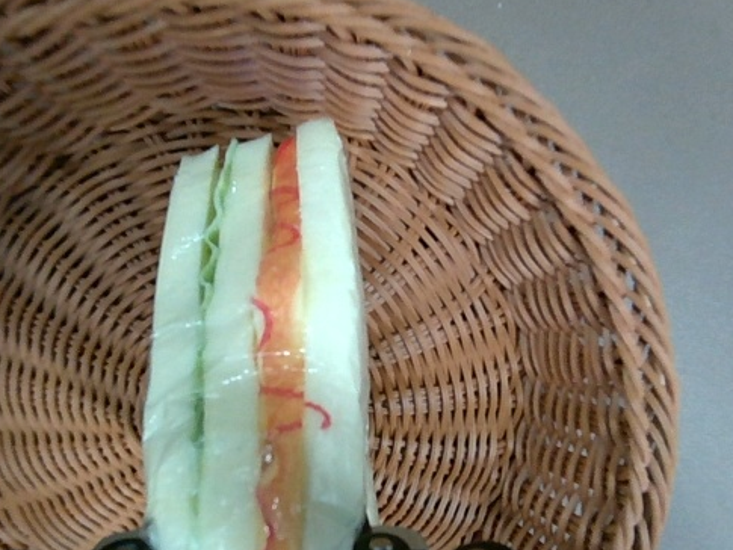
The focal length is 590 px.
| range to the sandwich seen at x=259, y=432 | 4.9 inches |
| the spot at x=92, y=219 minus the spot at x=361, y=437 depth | 3.2 inches |
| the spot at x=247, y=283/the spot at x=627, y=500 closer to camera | the spot at x=247, y=283 |
